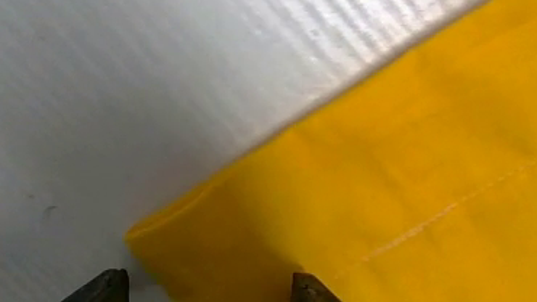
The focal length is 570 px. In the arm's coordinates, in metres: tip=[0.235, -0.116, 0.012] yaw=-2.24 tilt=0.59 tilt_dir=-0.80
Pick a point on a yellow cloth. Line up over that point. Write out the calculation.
Yellow cloth: at (504, 182)
Spot straight below the gripper: (206, 279)
Error right in the image: about 0.076 m
Error up in the image: about 0.027 m
Image right, in the arm's axes = (cos(yaw), sin(yaw)) = (cos(-2.24), sin(-2.24)) = (-0.620, -0.784)
Image up, in the arm's axes = (-sin(yaw), cos(yaw)) = (0.784, -0.620)
Move = error right * image right + error up * image up = 0.076 * (-0.620, -0.784) + 0.027 * (0.784, -0.620) = (-0.026, -0.076) m
Goal = tip + move = (0.235, -0.116) + (-0.026, -0.076) = (0.209, -0.192) m
Length of the move = sqrt((-0.026)^2 + (-0.076)^2) = 0.080 m
Lined up already (within 0.02 m)? 0.080 >= 0.02, so no
